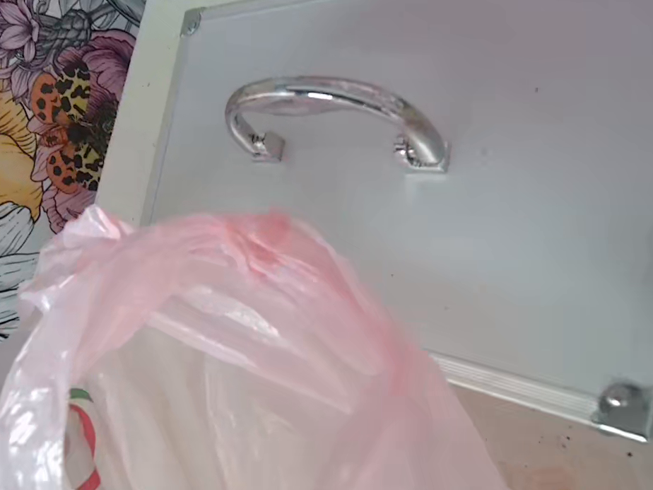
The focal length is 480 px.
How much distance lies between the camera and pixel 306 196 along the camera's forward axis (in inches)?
8.70

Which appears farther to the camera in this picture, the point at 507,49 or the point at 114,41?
the point at 114,41

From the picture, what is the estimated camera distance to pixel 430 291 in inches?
7.37

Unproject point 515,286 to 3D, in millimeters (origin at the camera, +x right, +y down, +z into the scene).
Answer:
(65, 14, 173)

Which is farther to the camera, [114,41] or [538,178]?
[114,41]

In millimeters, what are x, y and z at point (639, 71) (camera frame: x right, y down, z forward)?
(99, -51, 167)

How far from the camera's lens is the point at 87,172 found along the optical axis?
0.603m

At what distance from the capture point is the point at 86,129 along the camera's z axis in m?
0.590

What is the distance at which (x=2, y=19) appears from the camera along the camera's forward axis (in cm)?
49.0

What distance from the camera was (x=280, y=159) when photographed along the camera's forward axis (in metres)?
0.231

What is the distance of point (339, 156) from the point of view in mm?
216

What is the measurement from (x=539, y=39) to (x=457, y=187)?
55 millimetres

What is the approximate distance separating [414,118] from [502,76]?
0.040m

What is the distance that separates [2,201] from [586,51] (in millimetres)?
584

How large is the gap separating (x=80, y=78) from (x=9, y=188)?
15.3 centimetres

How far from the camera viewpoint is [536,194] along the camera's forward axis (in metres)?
0.175

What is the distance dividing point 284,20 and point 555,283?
170mm

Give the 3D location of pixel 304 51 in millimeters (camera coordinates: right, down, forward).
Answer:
(-12, -85, 233)

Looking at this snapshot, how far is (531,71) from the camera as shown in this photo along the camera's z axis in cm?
18.2

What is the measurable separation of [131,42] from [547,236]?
1.995 ft
